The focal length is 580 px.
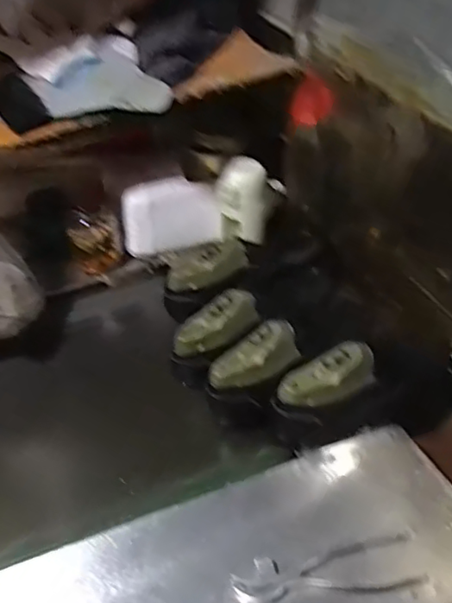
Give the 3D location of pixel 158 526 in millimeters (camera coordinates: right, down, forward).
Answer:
(-75, 250, 610)

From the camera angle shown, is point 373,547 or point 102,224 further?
point 102,224

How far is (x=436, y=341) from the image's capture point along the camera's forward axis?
86.9 cm

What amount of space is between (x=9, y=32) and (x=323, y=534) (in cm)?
88.0

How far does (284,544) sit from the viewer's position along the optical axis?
1.916 feet

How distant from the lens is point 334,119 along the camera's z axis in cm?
93.4

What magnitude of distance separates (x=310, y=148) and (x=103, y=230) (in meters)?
0.355

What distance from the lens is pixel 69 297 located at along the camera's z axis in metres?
0.998

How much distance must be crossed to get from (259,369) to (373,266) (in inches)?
11.75

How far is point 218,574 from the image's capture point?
572mm

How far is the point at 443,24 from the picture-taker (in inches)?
26.97

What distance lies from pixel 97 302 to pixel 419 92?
572 millimetres

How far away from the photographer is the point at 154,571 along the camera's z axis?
1.891 ft

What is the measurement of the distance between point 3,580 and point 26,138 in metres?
0.551

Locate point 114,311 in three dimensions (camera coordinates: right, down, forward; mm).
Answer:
(-196, 24, 1029)

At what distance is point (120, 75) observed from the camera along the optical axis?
84.7 centimetres

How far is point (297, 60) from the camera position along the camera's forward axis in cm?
91.7

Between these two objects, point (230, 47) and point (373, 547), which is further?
point (230, 47)

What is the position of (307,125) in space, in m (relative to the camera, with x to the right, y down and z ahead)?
(0.121, -0.252, 0.961)

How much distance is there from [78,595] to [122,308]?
0.560 metres
